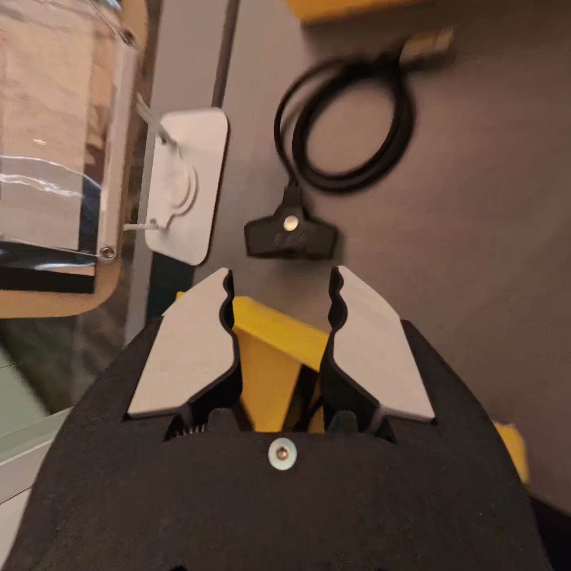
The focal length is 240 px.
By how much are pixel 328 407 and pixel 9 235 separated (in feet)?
1.14

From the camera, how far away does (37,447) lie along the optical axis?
7.187 feet

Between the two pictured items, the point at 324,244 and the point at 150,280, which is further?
the point at 150,280

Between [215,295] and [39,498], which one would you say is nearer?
[39,498]

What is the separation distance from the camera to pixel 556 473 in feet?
0.61

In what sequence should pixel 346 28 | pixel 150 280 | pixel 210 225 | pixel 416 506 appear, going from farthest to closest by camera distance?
pixel 150 280 > pixel 210 225 > pixel 346 28 > pixel 416 506

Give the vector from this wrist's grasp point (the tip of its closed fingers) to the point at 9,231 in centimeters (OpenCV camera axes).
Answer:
(-23.9, -3.8, 6.4)

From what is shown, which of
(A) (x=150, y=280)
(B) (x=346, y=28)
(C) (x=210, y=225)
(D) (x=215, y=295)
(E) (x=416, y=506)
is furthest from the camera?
(A) (x=150, y=280)

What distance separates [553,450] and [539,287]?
12.8cm

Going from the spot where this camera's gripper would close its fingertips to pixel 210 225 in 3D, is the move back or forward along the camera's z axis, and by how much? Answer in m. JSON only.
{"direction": "forward", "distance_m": 0.212}

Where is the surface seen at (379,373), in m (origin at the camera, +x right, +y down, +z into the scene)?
(0.028, 0.026, 0.071)

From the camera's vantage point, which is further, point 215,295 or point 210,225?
point 210,225

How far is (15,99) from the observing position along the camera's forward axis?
0.19 m

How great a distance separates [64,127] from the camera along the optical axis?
0.686ft

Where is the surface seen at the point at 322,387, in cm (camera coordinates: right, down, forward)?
(1.2, 3.3, 7.8)

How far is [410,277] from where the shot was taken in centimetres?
23.2

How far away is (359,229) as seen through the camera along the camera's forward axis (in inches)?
9.98

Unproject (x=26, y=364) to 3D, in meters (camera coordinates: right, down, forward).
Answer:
(-3.679, 1.122, 3.405)

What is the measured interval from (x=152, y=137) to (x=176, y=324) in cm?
47.5

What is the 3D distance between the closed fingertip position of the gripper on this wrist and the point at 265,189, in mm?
203

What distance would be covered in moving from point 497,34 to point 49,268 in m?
0.44

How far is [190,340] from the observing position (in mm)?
80

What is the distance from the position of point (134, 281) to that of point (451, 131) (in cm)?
53.1

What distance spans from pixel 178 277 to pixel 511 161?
428 mm

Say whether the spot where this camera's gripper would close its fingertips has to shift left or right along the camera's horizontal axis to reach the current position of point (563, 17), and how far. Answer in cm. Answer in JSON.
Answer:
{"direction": "right", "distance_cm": 20.4}

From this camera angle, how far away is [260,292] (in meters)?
0.32

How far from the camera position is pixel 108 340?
6.847 feet
